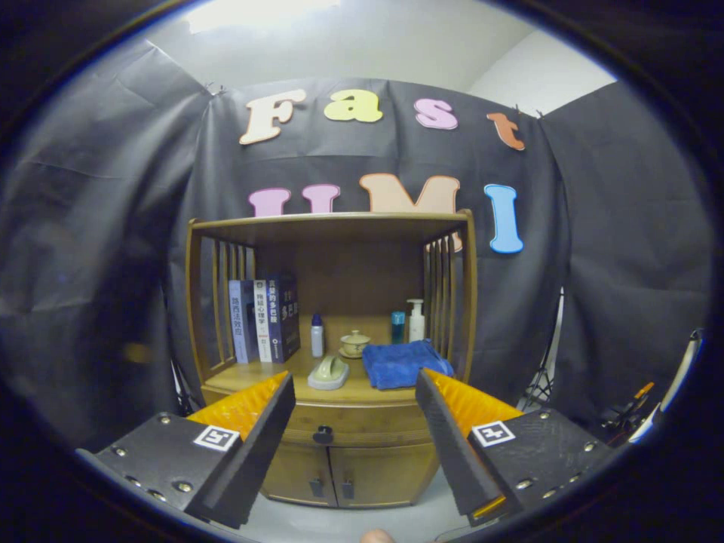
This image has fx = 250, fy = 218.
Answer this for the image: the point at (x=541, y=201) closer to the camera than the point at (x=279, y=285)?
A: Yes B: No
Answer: B
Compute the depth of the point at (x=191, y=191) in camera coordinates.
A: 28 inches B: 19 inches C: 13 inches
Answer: A
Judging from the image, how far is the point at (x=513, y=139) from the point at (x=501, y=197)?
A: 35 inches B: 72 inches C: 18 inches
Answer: C
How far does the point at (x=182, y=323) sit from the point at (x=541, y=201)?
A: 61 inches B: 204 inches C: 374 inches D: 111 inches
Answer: A
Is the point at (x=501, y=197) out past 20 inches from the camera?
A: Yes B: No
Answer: A
